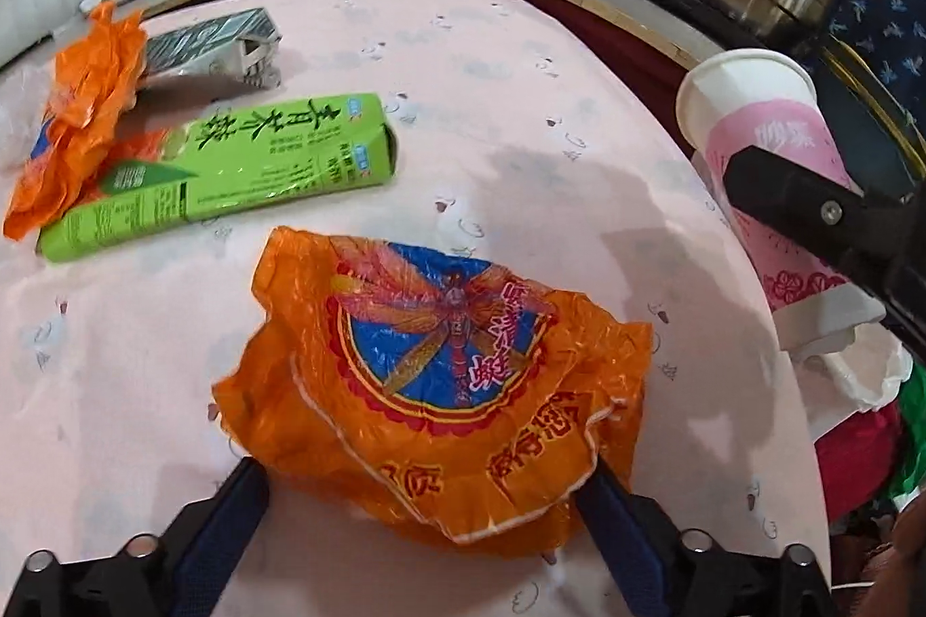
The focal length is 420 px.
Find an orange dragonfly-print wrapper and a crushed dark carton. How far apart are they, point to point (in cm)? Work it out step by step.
Orange dragonfly-print wrapper: at (443, 388), depth ~ 9.9 cm
Crushed dark carton: at (211, 45), depth ~ 15.1 cm
Offset in the image plane ~ 19.1 cm
Depth offset = 15.1 - 9.9 = 5.2 cm
Straight-line distance = sqrt(offset in the image plane**2 + depth offset**2) = sqrt(19.1**2 + 5.2**2) = 19.8 cm
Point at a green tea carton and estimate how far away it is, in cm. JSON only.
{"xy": [226, 165], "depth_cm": 14.6}
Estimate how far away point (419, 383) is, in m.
0.099
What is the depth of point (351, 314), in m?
0.106
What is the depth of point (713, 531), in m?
0.115
